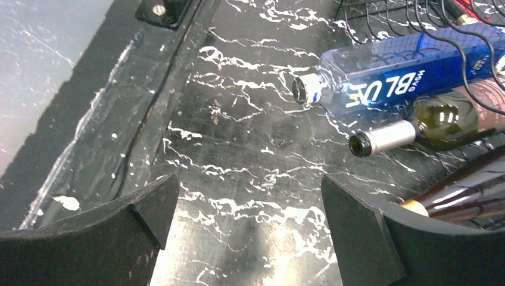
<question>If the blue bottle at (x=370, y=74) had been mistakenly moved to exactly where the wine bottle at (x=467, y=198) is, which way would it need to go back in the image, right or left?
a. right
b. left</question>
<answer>b</answer>
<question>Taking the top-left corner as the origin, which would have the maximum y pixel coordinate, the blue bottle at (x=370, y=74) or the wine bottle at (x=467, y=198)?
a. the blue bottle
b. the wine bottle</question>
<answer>b</answer>
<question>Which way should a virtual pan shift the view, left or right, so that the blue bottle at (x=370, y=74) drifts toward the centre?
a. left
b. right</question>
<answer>b</answer>
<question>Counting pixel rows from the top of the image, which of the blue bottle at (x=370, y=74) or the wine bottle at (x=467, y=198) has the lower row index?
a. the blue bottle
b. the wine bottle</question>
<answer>a</answer>
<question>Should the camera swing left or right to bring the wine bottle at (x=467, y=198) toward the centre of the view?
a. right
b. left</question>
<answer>a</answer>
